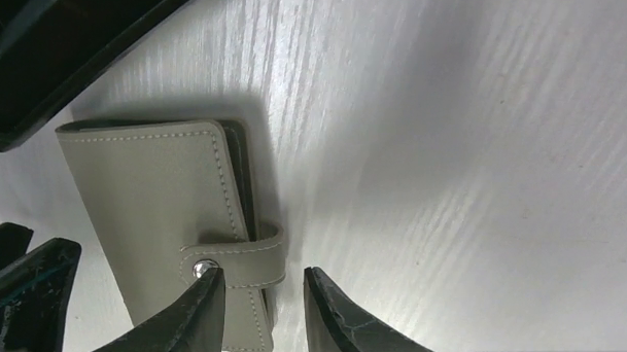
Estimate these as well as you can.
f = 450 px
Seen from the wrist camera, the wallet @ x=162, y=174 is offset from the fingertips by 3.6 centimetres left.
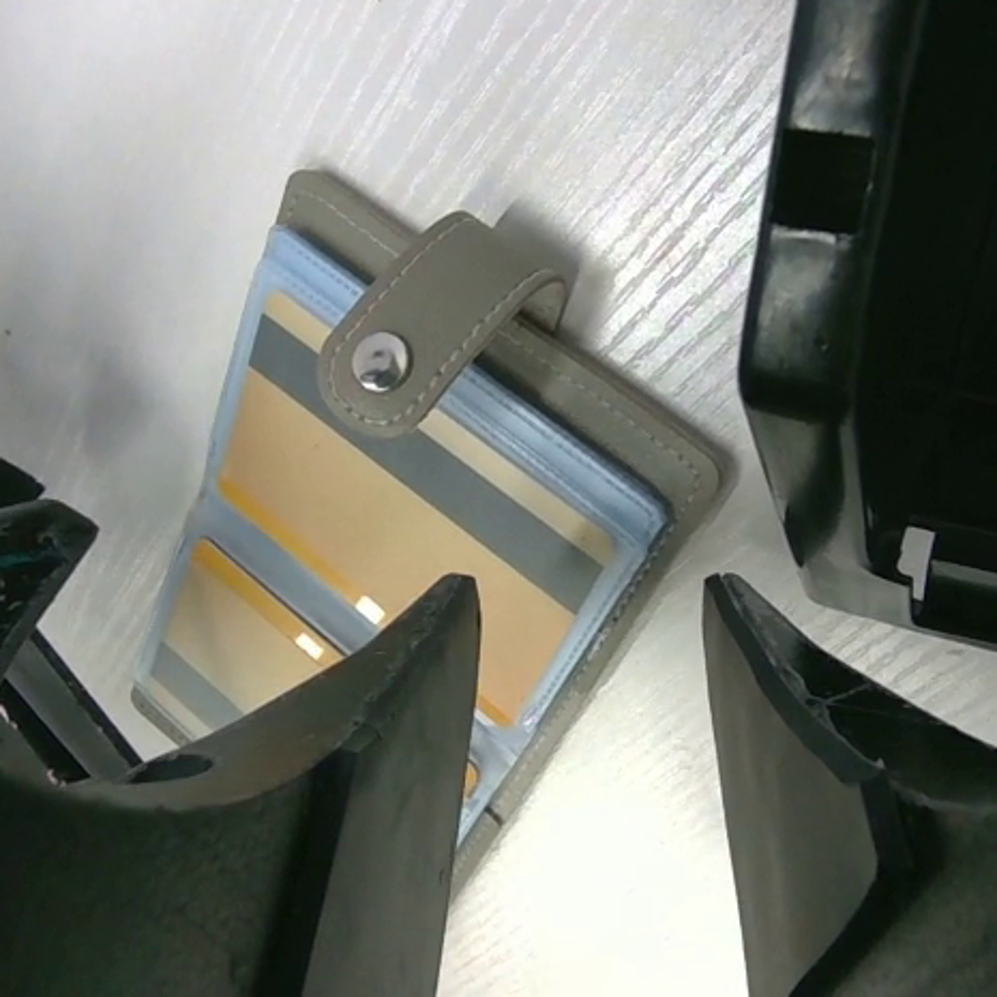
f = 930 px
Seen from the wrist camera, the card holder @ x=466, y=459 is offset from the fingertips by 2.4 centimetres left.
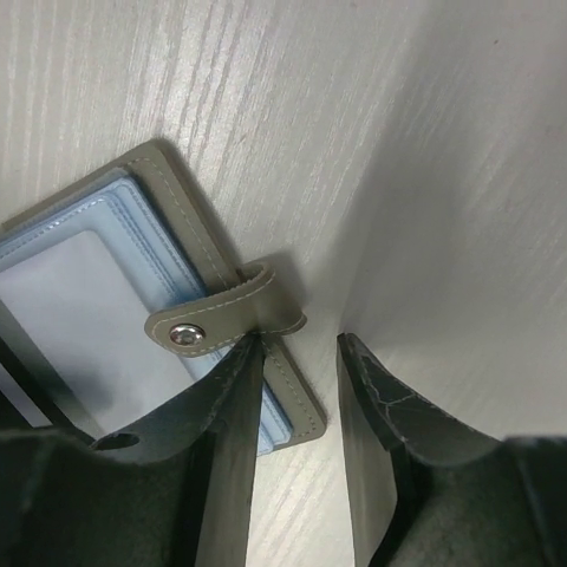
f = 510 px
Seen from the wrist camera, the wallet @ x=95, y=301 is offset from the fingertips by 5.9 centimetres left.
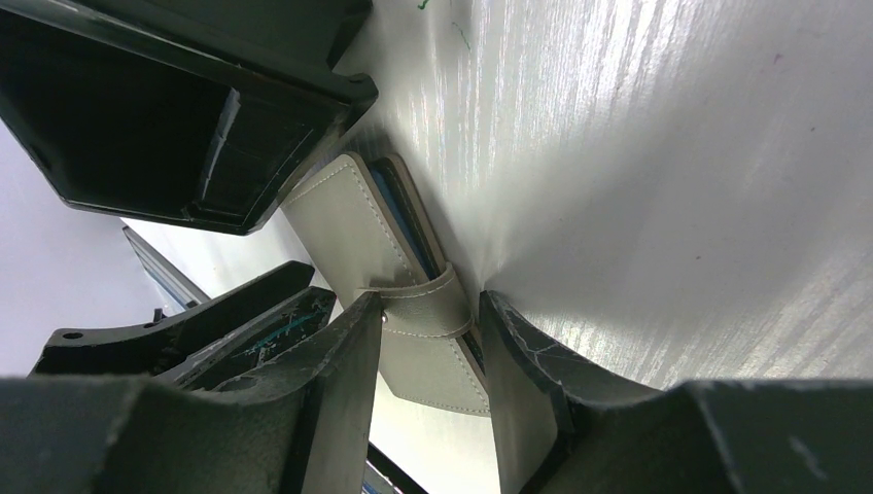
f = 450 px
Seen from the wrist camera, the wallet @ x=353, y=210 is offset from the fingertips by 2.6 centimetres left.
